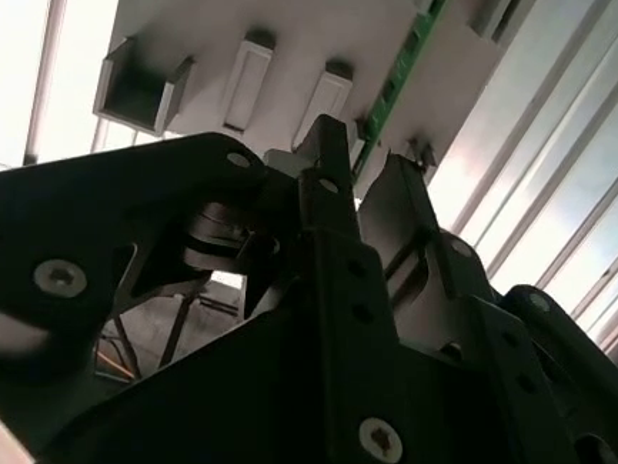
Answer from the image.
1. Taking depth into account, what's the distance between point column 166, row 326 and point column 535, row 293 (m)? No need to be exact.
1.47
2. Which one is farther, camera-wise: point column 223, row 324 or point column 510, row 443?
point column 223, row 324
3. Which object, point column 166, row 326 or point column 201, row 120, has more distance to the camera?
point column 166, row 326
4. At what distance from the camera does point column 535, row 293 appear (m)? No need to be exact.
0.13
5. Estimate how far from the lens point column 106, row 234 is. Measure in m. No need to be exact.
0.08
